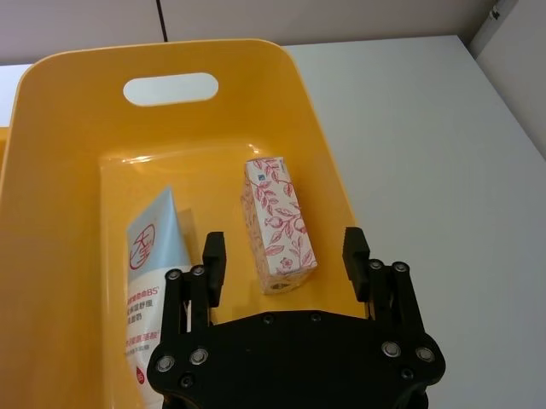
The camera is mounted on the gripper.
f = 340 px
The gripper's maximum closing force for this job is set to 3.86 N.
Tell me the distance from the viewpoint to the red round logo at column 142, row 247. Measured from the camera, the red round logo at column 142, row 247 is 0.26 metres away.
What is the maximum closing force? The maximum closing force is set to 3.86 N.
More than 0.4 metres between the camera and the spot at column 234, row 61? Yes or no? No.
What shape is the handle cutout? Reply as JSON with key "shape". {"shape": "rounded oblong"}
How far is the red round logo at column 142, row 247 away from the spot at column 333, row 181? The Euclidean distance from the red round logo at column 142, row 247 to the spot at column 333, row 181 measures 0.16 metres.
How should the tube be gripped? Grip it gently across its sides so that it isn't squeezed hard enough to push out what's inside.
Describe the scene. A yellow plastic bin sits on a white surface, holding a white and light blue tube and a small box with a pink floral pattern. A black two-fingered gripper reaches in from the bottom of the view.
